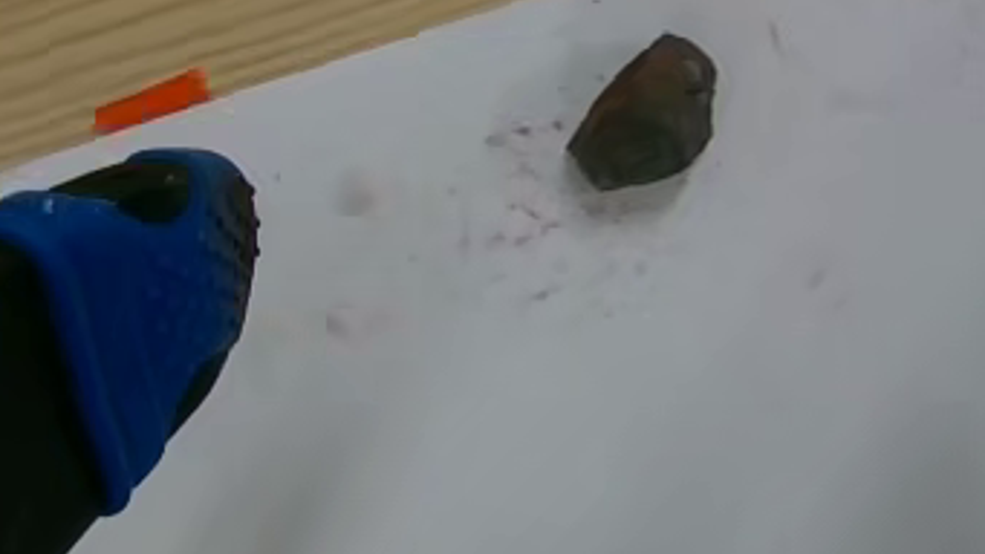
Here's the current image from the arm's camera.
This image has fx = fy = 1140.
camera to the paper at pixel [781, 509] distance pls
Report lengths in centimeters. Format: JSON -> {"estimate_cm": 20.3}
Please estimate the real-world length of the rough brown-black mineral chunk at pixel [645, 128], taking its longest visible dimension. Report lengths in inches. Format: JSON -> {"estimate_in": 1.2}
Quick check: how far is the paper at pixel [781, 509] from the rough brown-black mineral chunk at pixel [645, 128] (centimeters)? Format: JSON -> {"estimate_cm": 7.4}
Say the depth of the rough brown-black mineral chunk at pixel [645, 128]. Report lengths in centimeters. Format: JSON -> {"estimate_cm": 18.5}
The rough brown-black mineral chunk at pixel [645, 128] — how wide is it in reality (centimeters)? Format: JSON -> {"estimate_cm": 2.0}
